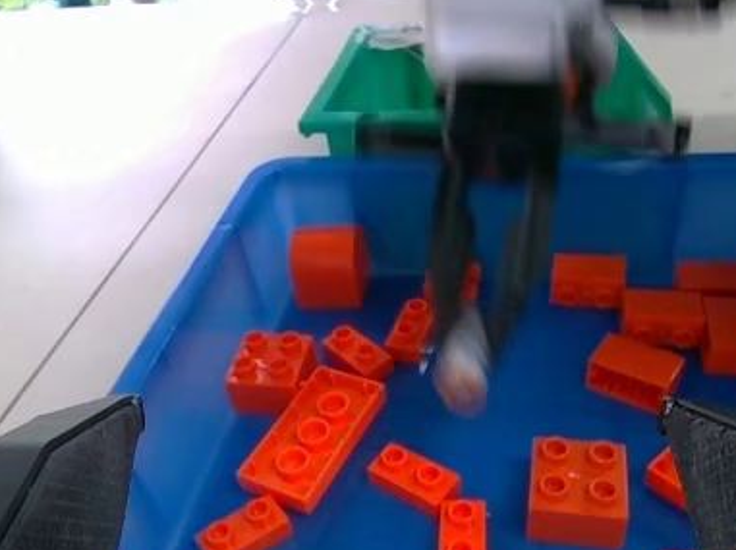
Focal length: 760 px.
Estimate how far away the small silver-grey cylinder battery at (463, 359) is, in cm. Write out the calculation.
Physical size ≈ 1.8 cm
Edges: (437, 359), (489, 359)
Apparent size = 489 - 437 = 52 px
Distance = focal length * physical size / apparent size = 760 * 1.8 / 52 = 26.3 cm
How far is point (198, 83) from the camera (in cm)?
60.1
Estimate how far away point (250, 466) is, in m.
0.273
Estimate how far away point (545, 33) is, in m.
0.191
